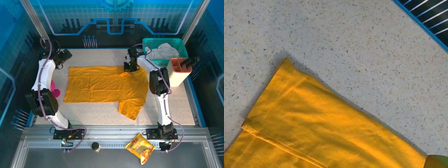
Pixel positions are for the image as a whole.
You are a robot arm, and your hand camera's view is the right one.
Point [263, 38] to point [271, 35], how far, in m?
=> 0.014 m
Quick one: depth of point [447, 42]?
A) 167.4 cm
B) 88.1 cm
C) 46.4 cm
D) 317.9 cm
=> C
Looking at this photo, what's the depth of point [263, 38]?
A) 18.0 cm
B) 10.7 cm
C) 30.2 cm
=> C
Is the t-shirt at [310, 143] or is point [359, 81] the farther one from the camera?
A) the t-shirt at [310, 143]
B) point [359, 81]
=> B
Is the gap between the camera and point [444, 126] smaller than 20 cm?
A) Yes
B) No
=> B
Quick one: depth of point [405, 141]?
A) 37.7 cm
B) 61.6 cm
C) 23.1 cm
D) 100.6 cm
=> A
